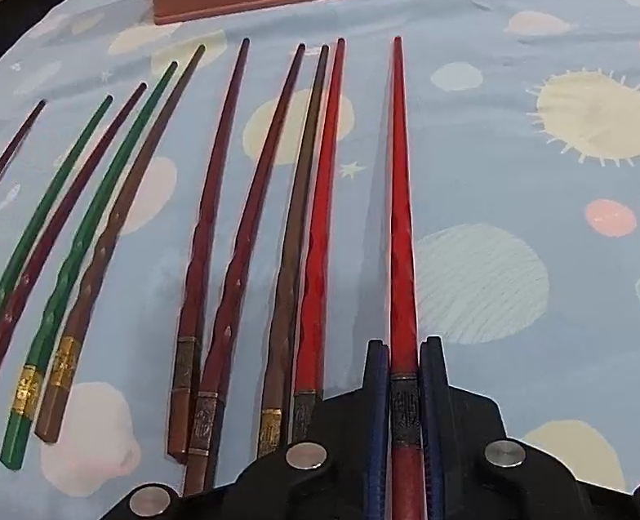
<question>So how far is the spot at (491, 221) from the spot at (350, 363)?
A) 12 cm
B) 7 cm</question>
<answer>B) 7 cm</answer>
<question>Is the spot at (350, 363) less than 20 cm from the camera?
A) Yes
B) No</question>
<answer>A) Yes</answer>
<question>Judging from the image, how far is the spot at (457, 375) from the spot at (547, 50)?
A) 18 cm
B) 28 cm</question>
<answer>A) 18 cm</answer>
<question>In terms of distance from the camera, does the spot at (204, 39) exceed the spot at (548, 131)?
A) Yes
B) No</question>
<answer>A) Yes</answer>
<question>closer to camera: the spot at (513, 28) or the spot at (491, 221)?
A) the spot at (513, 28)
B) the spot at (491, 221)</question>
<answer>B) the spot at (491, 221)</answer>
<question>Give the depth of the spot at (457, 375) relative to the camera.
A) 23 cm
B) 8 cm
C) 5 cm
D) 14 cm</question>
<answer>D) 14 cm</answer>
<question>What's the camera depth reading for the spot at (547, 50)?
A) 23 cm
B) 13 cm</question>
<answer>A) 23 cm</answer>
